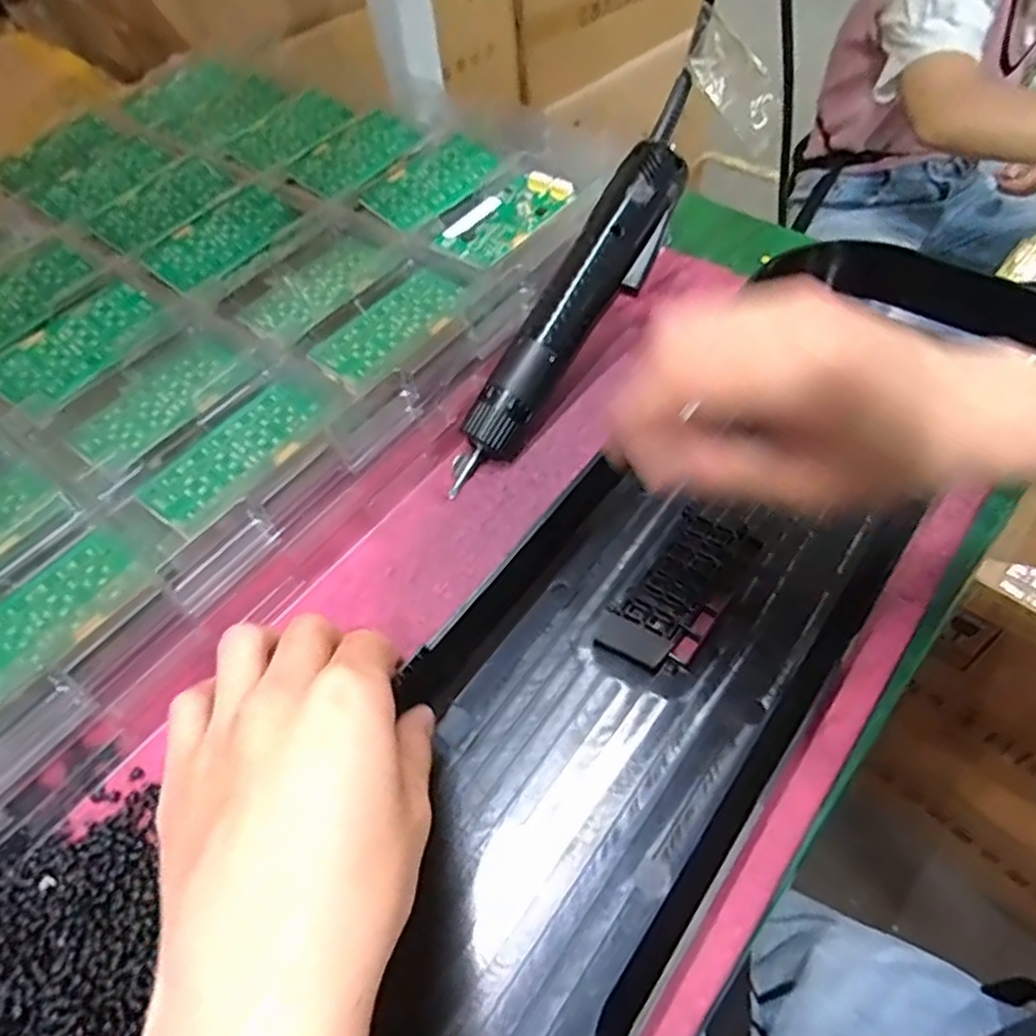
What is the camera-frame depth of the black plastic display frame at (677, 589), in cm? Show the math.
Edge pixels: (721, 520), (632, 663)
True size parallel to the image plane ≈ 8.0 cm
Apparent size = √((721 − 632)² + (663 − 520)²) = 168 px
Focal length ≈ 730 px
Depth = focal length × true size ÷ apparent size = 730 × 8.0 ÷ 168 = 34.8 cm
